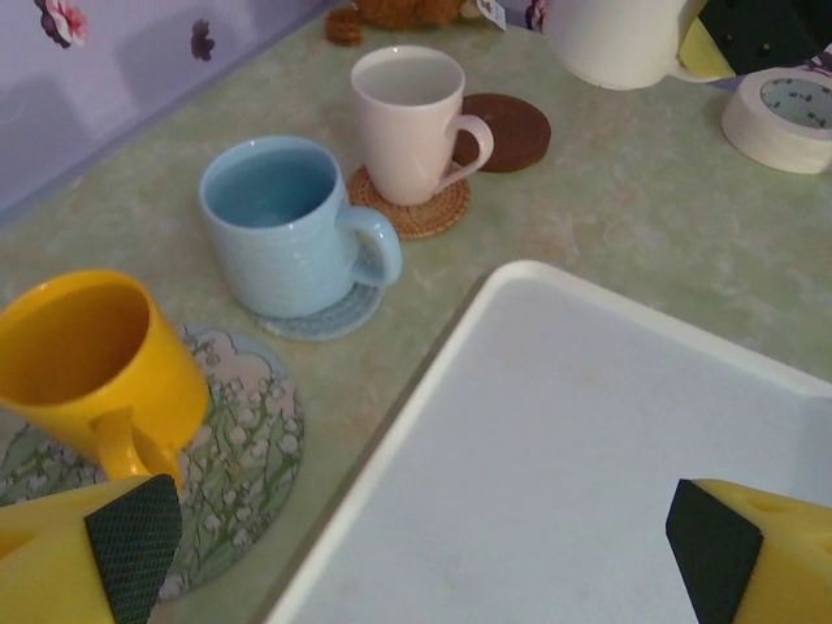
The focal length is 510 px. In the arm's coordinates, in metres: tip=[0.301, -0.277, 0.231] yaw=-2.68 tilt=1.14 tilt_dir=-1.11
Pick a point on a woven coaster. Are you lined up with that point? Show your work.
Woven coaster: at (425, 220)
Spot straight below the gripper: (424, 605)
Error right in the image ≈ -0.001 m
Error up in the image ≈ 0.279 m
Image right, in the arm's axes = (cos(yaw), sin(yaw)) = (cos(-2.68), sin(-2.68)) = (-0.895, -0.445)
Image up, in the arm's axes = (-sin(yaw), cos(yaw)) = (0.445, -0.895)
Move = error right × image right + error up × image up = -0.001 × (-0.895, -0.445) + 0.279 × (0.445, -0.895) = (0.125, -0.249) m
New position = tip + move = (0.301, -0.277) + (0.125, -0.249) = (0.426, -0.526) m
Distance to move = √(0.125² + (-0.249)²) = 0.279 m
Lined up (within 0.02 m)? 0.279 ≥ 0.02, so no
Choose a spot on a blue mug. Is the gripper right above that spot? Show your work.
Blue mug: at (284, 259)
Spot straight below the gripper: (424, 605)
Error right in the image ≈ -0.088 m
Error up in the image ≈ 0.180 m
Image right, in the arm's axes = (cos(yaw), sin(yaw)) = (cos(-2.68), sin(-2.68)) = (-0.895, -0.445)
Image up, in the arm's axes = (-sin(yaw), cos(yaw)) = (0.445, -0.895)
Move = error right × image right + error up × image up = -0.088 × (-0.895, -0.445) + 0.180 × (0.445, -0.895) = (0.159, -0.122) m
New position = tip + move = (0.301, -0.277) + (0.159, -0.122) = (0.460, -0.399) m
Distance to move = √(0.159² + (-0.122)²) = 0.200 m
Lined up (within 0.02 m)? 0.200 ≥ 0.02, so no
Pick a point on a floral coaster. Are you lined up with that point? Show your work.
Floral coaster: at (241, 460)
Spot straight below the gripper: (424, 605)
Error right in the image ≈ -0.113 m
Error up in the image ≈ 0.076 m
Image right, in the arm's axes = (cos(yaw), sin(yaw)) = (cos(-2.68), sin(-2.68)) = (-0.895, -0.445)
Image up, in the arm's axes = (-sin(yaw), cos(yaw)) = (0.445, -0.895)
Move = error right × image right + error up × image up = -0.113 × (-0.895, -0.445) + 0.076 × (0.445, -0.895) = (0.135, -0.018) m
New position = tip + move = (0.301, -0.277) + (0.135, -0.018) = (0.436, -0.295) m
Distance to move = √(0.135² + (-0.018)²) = 0.136 m
Lined up (within 0.02 m)? 0.136 ≥ 0.02, so no
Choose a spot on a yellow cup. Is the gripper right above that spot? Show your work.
Yellow cup: at (96, 369)
Spot straight below the gripper: (424, 605)
Error right in the image ≈ -0.206 m
Error up in the image ≈ 0.121 m
Image right, in the arm's axes = (cos(yaw), sin(yaw)) = (cos(-2.68), sin(-2.68)) = (-0.895, -0.445)
Image up, in the arm's axes = (-sin(yaw), cos(yaw)) = (0.445, -0.895)
Move = error right × image right + error up × image up = -0.206 × (-0.895, -0.445) + 0.121 × (0.445, -0.895) = (0.238, -0.017) m
New position = tip + move = (0.301, -0.277) + (0.238, -0.017) = (0.539, -0.294) m
Distance to move = √(0.238² + (-0.017)²) = 0.239 m
Lined up (within 0.02 m)? 0.239 ≥ 0.02, so no
